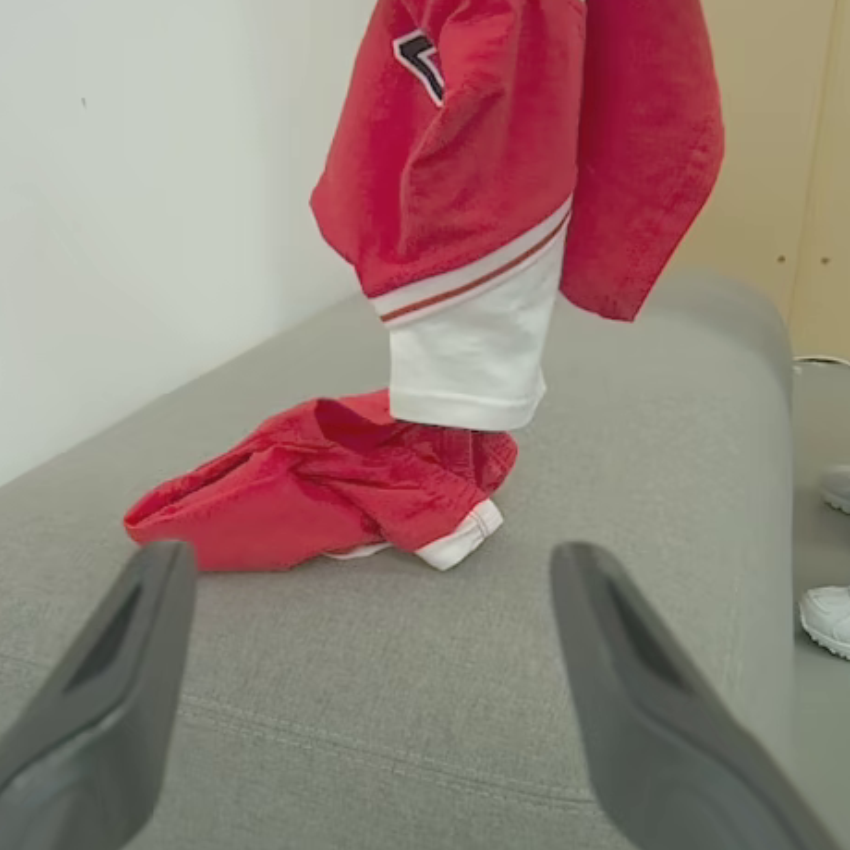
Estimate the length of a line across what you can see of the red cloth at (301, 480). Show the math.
True span ≈ 17.9 cm
Endpoints: (170, 482), (504, 478)
Span in pixels = √((504 − 170)² + (482 − 478)²) = 334 px
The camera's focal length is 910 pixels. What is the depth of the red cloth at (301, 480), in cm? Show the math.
Depth = focal length × true span ÷ span in pixels = 910 × 17.9 ÷ 334 = 48.8 cm
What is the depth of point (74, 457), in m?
0.681
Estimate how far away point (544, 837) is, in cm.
37.4
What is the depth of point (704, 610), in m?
0.467
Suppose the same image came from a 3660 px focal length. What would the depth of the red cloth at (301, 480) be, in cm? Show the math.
Depth = focal length × true span ÷ span in pixels = 3660 × 17.9 ÷ 334 = 196.1 cm
